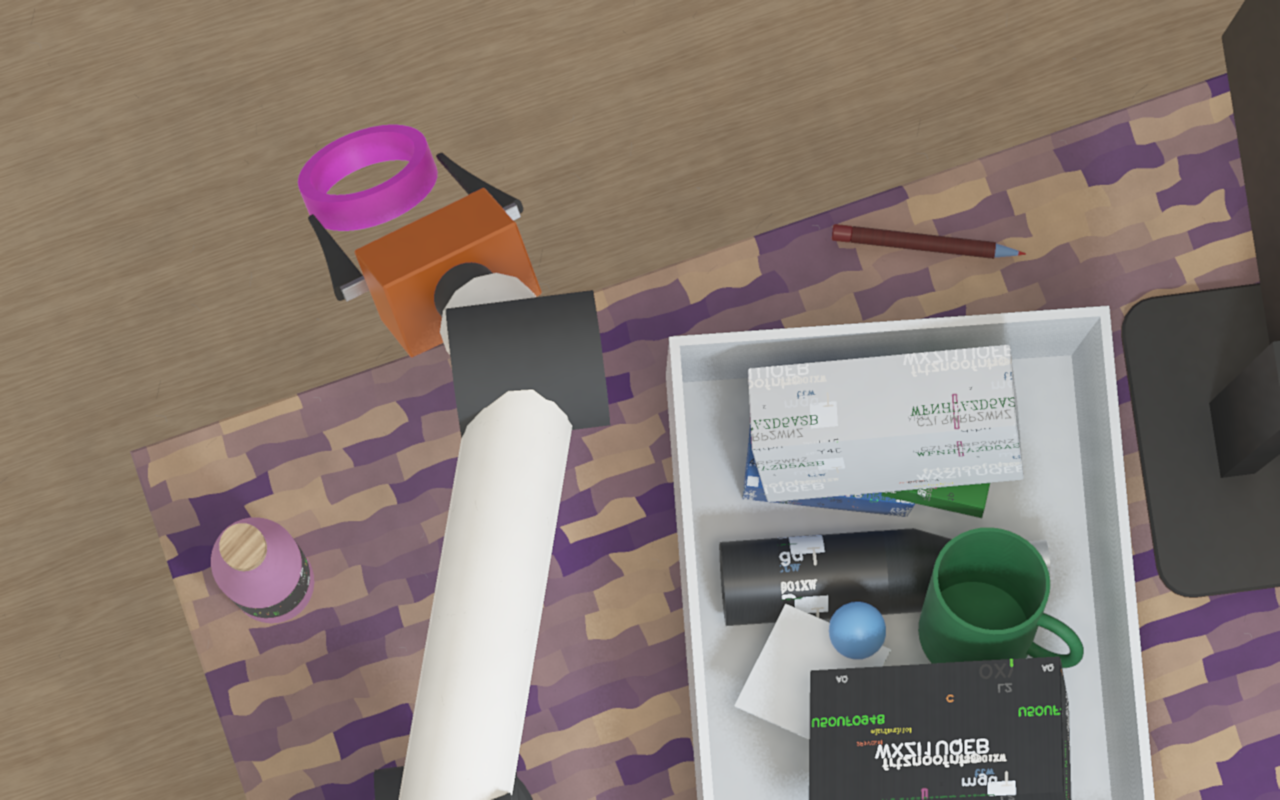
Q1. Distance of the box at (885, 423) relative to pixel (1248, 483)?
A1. 0.33 m

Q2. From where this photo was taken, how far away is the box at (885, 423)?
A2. 2.58 m

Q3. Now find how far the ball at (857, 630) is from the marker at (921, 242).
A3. 0.31 m

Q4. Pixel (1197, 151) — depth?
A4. 2.81 m

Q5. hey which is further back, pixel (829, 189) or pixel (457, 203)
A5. pixel (829, 189)

